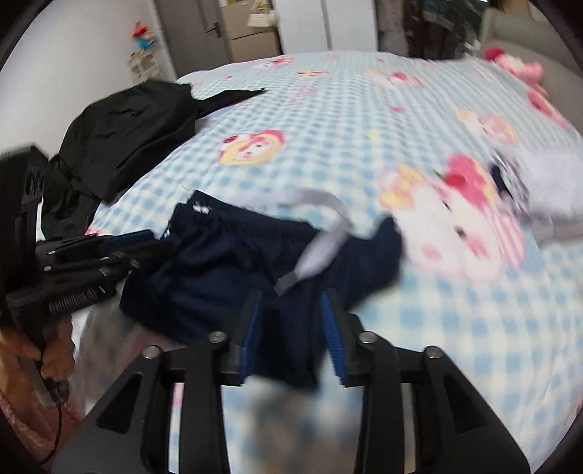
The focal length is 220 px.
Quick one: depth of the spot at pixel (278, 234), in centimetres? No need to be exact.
17 centimetres.

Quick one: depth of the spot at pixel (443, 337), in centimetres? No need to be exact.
11 centimetres.

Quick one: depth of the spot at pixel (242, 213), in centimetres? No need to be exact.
18 centimetres.

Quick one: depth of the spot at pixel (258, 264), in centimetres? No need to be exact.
16 centimetres.

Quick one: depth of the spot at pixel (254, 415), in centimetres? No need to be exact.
11 centimetres.

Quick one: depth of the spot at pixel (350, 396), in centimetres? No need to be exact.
11 centimetres.

